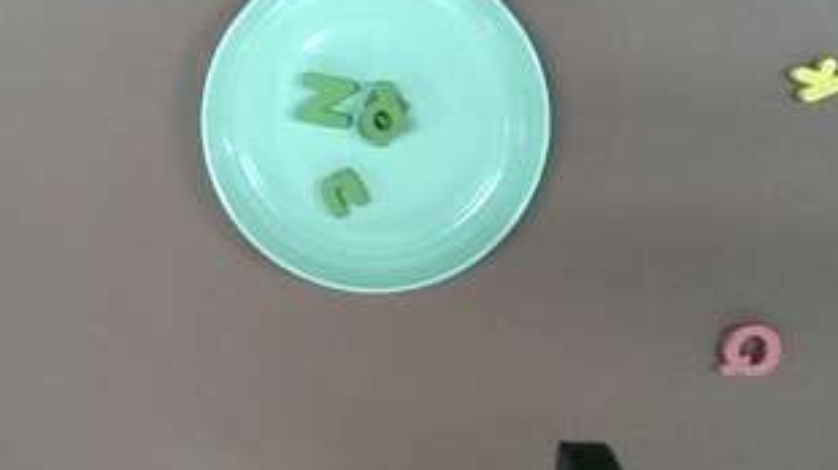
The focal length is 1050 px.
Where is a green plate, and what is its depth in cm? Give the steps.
Location: (377, 93)
Opposite edges: (204, 121), (547, 121)
Size in pixels = 547 - 204 = 343 px
Physical size ≈ 19.8 cm
Distance from the camera = focal length × physical size / size in pixels = 1050 × 19.8 / 343 = 60.6 cm
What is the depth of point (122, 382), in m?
0.656
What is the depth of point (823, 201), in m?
0.626
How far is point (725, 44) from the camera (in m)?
0.616
